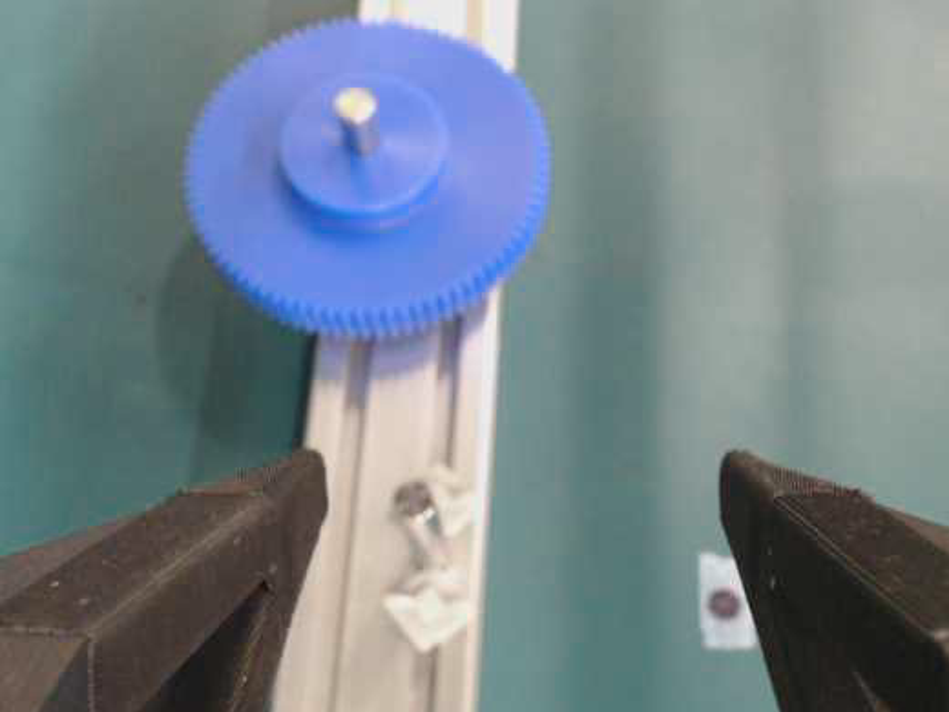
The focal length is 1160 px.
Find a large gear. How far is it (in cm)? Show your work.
Pixel: (378, 238)
Endpoints: (186, 165), (546, 195)
Size in pixels = sqrt((546 - 186)^2 + (195 - 165)^2) = 361 px
Physical size ≈ 11.8 cm
Distance from the camera = focal length * physical size / size in pixels = 1160 * 11.8 / 361 = 37.9 cm
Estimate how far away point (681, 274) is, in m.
0.427
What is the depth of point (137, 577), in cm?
11.1
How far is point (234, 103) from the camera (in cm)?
38.2
